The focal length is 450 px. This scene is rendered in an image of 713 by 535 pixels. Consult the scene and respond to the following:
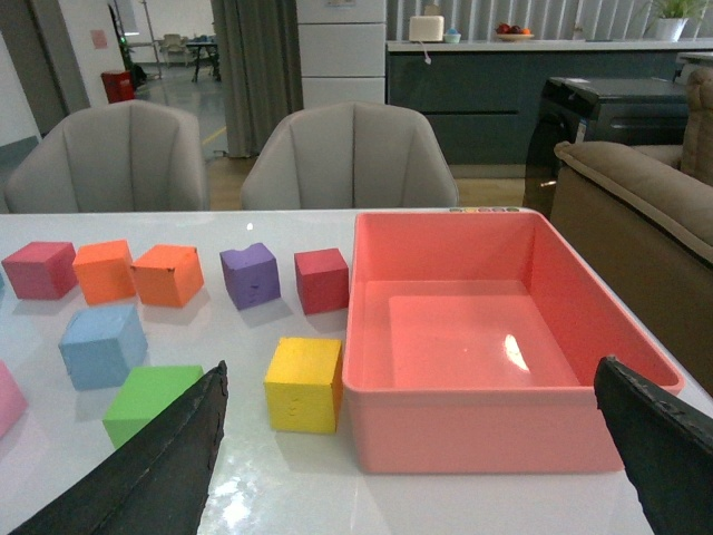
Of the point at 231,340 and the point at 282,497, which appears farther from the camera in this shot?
the point at 231,340

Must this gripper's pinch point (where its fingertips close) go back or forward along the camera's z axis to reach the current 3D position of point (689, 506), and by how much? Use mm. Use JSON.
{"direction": "back", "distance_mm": 26}

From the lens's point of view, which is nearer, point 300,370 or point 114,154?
point 300,370

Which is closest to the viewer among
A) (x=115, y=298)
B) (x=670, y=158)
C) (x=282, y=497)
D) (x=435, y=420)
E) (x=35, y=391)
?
(x=435, y=420)

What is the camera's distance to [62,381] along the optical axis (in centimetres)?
47.2

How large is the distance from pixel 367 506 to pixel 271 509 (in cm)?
7.6

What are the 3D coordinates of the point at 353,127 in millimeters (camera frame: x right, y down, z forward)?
(-9, -343, 1047)

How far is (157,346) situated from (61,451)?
15.0cm

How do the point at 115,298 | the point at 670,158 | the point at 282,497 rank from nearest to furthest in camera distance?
the point at 282,497 → the point at 115,298 → the point at 670,158

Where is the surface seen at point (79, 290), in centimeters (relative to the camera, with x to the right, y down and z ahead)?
(-39.8, 2.5, 63.1)

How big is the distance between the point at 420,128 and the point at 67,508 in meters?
1.042

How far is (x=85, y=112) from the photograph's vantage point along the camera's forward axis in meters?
1.055

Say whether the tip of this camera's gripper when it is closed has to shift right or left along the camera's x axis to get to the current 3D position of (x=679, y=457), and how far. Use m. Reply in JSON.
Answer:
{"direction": "right", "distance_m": 0.048}

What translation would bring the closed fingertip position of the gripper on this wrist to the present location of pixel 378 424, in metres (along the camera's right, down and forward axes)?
(0.008, 0.090, 0.230)

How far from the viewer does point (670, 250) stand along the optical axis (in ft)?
3.561

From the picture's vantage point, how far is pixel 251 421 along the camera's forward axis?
1.384ft

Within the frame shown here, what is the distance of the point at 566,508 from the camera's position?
344mm

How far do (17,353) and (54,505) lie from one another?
57.6 centimetres

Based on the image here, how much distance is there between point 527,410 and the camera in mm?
320

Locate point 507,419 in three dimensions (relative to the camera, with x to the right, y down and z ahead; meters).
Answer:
(0.111, 0.108, 0.326)

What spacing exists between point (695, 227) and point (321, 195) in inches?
34.52

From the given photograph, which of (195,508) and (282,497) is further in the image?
(282,497)

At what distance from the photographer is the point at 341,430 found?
1.350 ft

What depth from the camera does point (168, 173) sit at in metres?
1.031

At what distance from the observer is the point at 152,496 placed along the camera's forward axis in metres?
0.070

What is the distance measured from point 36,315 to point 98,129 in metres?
0.636

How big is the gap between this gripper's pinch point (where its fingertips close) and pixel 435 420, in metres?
0.249
